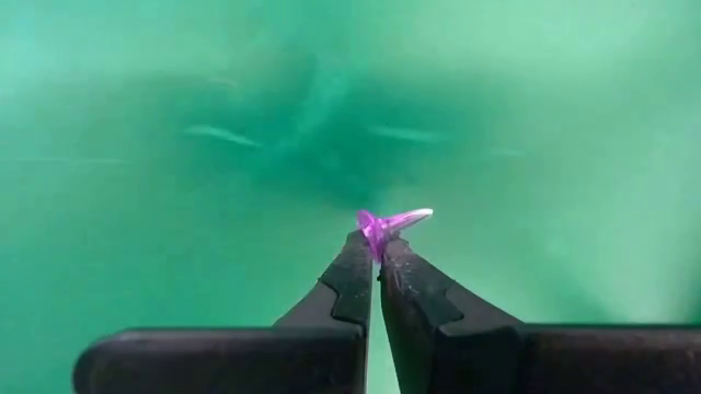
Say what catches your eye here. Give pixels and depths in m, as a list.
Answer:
- trinket (390, 222): 0.118 m

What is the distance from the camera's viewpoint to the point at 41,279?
12.4cm

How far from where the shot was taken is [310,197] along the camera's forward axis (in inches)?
4.55

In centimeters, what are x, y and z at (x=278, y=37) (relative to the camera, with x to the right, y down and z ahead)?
(-1.9, -4.2, 9.4)

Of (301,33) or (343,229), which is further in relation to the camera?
(343,229)

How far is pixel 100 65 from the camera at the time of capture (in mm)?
94

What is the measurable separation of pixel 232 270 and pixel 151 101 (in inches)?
2.41

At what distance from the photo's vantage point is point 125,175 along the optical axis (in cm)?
10.9

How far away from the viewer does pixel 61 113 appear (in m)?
0.099

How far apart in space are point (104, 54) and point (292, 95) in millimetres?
50

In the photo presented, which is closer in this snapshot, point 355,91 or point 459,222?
point 355,91

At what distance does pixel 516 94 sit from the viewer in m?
0.105

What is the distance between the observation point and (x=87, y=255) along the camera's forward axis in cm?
12.1

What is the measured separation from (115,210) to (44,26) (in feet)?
0.175

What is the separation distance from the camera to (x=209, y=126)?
0.338 feet

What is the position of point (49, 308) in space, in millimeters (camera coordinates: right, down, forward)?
(-110, 41, 130)

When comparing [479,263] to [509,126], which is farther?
[479,263]

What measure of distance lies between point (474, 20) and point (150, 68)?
88mm
